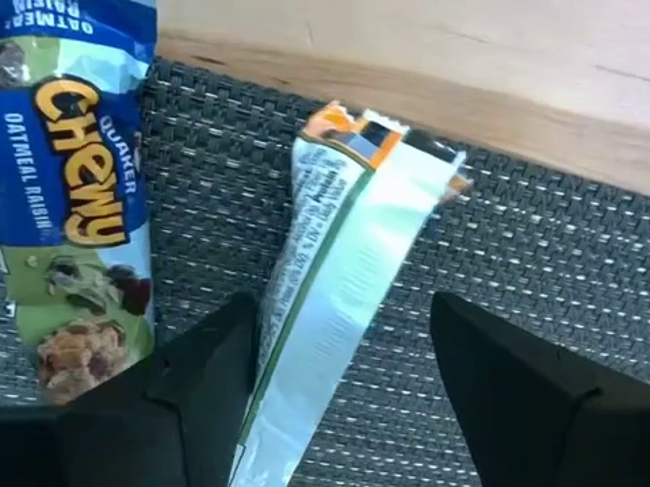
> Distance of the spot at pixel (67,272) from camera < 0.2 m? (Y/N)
Y.
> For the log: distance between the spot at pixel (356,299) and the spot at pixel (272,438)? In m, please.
Best guess: 0.040 m.
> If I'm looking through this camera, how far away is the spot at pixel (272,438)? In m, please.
About 0.101 m.
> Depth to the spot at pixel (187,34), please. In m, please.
About 0.093 m from the camera.
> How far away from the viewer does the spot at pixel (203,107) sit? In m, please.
Roughly 0.100 m.
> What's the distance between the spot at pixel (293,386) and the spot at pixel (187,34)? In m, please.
0.080 m
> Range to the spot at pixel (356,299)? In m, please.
0.090 m from the camera.
